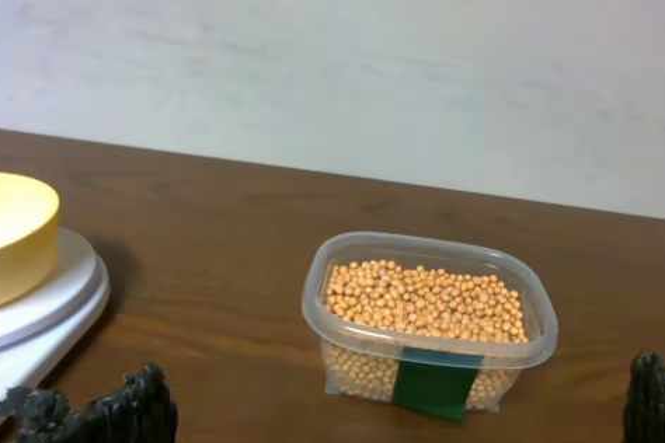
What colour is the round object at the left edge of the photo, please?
Pale yellow
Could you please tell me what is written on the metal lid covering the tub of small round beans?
The tub has no lid on it; it is open at the top.
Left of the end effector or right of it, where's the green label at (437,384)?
right
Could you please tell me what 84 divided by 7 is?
It is 12
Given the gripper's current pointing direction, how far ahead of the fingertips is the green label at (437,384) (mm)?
146 mm
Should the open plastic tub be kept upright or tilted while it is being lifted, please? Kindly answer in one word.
Upright
